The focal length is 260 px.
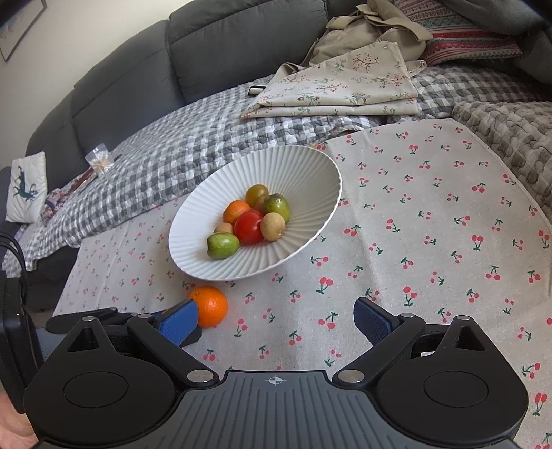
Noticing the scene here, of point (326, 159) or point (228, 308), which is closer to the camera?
point (228, 308)

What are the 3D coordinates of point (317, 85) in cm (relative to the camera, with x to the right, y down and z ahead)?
(7.6, -29.3, 42.8)

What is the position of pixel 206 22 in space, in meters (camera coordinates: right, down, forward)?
(-0.247, -0.755, 0.637)

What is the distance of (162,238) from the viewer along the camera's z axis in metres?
0.377

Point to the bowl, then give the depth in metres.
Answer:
(214, 263), 0.264 metres

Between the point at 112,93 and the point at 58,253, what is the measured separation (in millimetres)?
678

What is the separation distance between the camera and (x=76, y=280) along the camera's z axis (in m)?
0.415

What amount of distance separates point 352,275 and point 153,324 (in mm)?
182

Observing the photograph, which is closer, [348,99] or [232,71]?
[348,99]

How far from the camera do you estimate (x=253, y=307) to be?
24.4 cm

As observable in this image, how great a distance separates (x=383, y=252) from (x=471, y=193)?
0.123 meters

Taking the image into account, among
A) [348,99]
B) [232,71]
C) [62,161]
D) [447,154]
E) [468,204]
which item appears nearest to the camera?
[468,204]

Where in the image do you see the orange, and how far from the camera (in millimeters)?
[209, 306], 226 millimeters

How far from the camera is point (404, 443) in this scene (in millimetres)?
33

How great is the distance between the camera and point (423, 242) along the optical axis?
0.713 ft

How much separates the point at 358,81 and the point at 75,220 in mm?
715

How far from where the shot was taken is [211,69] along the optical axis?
70.8cm

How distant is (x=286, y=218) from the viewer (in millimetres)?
277

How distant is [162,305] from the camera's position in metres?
0.285
